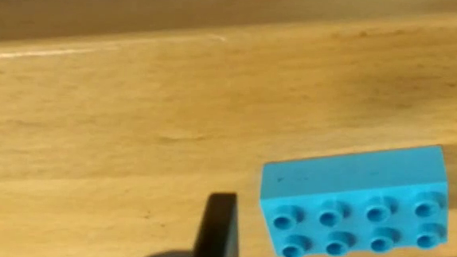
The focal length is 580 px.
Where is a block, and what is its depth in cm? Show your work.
Location: (351, 203)
Edge pixels: (263, 213), (447, 195)
Size in the image = √((447 − 263)² + (213 − 195)²) = 185 px
Physical size ≈ 6.3 cm
Distance from the camera = focal length × physical size ÷ size in the image = 580 × 6.3 ÷ 185 = 19.8 cm
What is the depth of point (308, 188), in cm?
20.0
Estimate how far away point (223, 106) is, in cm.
19.6
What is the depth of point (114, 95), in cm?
19.5
